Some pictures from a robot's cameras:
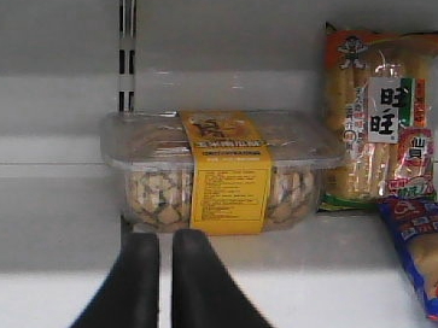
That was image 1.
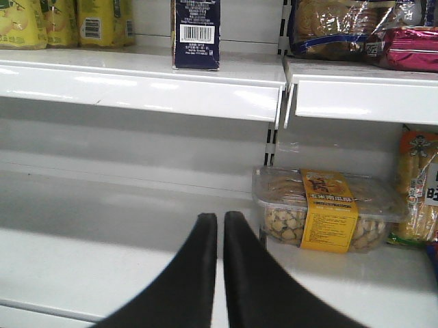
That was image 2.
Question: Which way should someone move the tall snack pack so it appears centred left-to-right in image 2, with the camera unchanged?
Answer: right

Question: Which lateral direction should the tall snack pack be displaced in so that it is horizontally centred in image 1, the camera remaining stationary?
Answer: left

